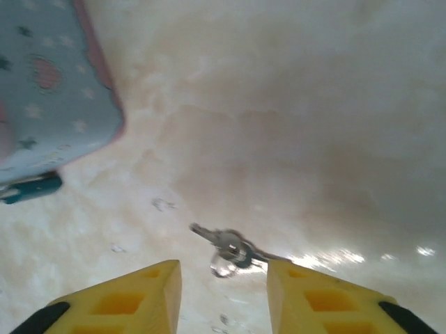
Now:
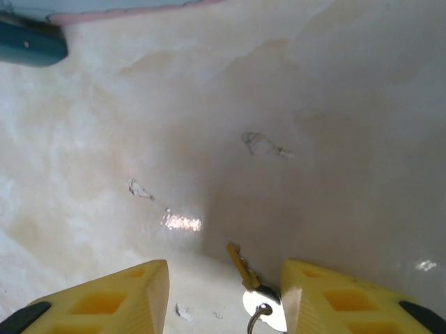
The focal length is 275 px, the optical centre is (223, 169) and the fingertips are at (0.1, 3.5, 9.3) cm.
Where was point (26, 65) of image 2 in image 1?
[45, 195]
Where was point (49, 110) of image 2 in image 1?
[63, 215]
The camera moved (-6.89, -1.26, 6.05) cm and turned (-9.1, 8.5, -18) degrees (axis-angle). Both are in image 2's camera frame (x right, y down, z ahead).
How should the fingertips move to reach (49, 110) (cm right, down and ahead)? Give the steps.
Match in image 1: (63, 215)
Lens distortion: small
Corrected for the turn = (63, 215) rotated by (9.1, -8.5, 18) degrees = (3, 110)
Shift in x = 3 - 49 = -46 px
Pixels from centre = 3 - 223 = -220 px
Depth = (focal length × move right - pixels from centre × move ahead) / shift = (275 × (-6.89) - (-220) × 6.05) / (-46) = (-1894.75 - (-1331)) / (-46) = -563.75 / (-46) = 12.3 cm
Right of the camera = (x - centre x) × depth / focal length = (49 - 223) × 12.3 / 275 = -7.8 cm
Down from the camera = (y - centre y) × depth / focal length = (110 - 169) × 12.3 / 275 = -2.6 cm
Offset = (right, down, depth) - fingertips = (-7.8, -2.6, 12.3) - (0.1, 3.5, 9.3) = (-7.9, -6.1, 3.0) cm
Between the fingers? no
